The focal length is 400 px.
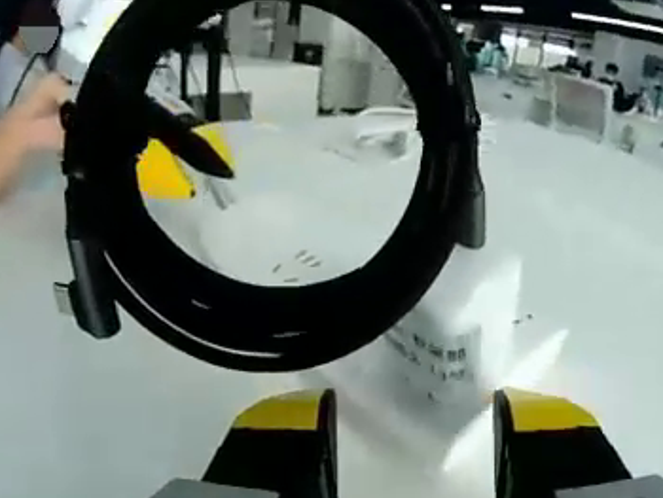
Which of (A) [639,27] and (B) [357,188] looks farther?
(A) [639,27]

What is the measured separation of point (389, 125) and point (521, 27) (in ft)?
16.84

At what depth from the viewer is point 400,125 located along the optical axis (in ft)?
1.73

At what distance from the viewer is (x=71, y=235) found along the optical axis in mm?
75

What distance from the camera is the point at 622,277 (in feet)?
0.86

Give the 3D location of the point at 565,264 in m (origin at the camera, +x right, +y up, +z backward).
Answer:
(0.185, -0.015, -0.283)

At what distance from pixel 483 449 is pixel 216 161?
0.24 meters

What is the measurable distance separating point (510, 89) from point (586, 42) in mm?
2773

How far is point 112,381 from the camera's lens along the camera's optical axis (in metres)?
0.17

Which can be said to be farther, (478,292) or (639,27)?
(639,27)

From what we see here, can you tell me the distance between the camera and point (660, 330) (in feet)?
0.66

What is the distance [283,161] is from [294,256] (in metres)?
0.29

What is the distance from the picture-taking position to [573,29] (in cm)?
386.9

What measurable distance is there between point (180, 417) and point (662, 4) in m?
5.59

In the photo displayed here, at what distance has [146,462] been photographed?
0.13 metres

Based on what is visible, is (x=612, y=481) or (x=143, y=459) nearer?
(x=612, y=481)

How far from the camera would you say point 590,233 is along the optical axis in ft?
1.10

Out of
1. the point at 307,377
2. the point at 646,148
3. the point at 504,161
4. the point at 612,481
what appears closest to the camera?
the point at 612,481

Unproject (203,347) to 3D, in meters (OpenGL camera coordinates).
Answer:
(-0.033, -0.025, -0.097)

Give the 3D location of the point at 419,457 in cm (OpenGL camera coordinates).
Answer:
(3.1, -8.5, -14.4)

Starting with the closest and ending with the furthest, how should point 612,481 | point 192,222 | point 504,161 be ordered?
point 612,481
point 192,222
point 504,161

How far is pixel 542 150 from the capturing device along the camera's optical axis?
2.149ft
